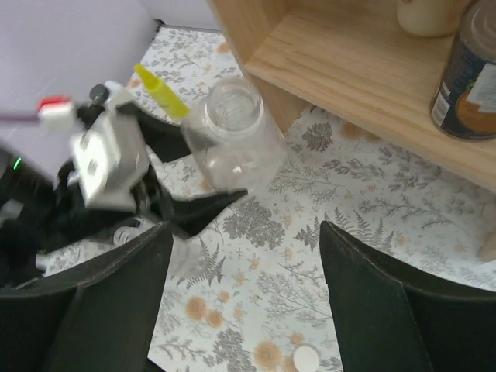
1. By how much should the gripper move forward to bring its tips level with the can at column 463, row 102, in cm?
About 13.2 centimeters.
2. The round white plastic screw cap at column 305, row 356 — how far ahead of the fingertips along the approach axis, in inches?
The round white plastic screw cap at column 305, row 356 is 0.8 inches ahead.
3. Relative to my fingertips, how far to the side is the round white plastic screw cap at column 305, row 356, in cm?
Close to 8.8 centimeters to the right.
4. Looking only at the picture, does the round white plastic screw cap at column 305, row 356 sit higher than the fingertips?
No.
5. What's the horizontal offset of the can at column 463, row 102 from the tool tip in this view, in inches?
Roughly 7.0 inches to the right.
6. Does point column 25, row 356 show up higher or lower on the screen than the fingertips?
In the photo, point column 25, row 356 appears lower than the fingertips.
